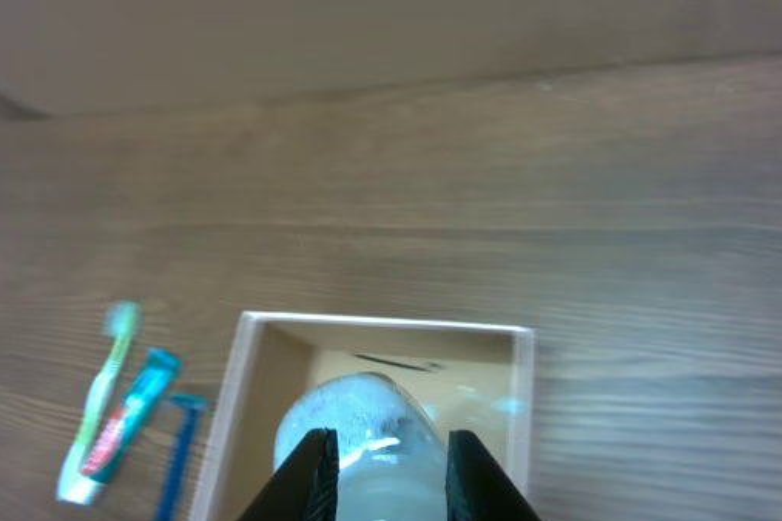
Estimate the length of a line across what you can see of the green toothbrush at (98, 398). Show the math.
Real size ≈ 19.7 cm
Edge pixels: (73, 501), (122, 302)
Size in pixels = sqrt((122 - 73)^2 + (501 - 302)^2) = 205 px
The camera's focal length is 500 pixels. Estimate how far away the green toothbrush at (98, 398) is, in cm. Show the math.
Distance = focal length * real size / size in pixels = 500 * 19.7 / 205 = 48.0 cm
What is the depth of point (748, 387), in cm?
31.6
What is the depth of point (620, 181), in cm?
39.6
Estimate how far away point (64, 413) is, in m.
0.51
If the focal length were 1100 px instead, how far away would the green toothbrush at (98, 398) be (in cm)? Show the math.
Distance = focal length * real size / size in pixels = 1100 * 19.7 / 205 = 105.7 cm
